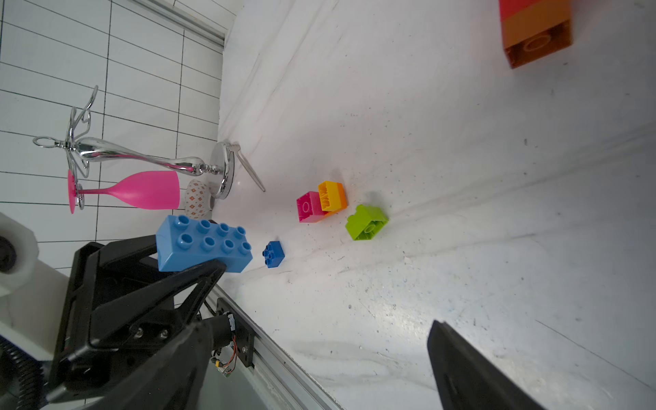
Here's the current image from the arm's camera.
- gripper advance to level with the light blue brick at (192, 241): 6.9 cm
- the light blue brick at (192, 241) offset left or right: left: 8.9 cm
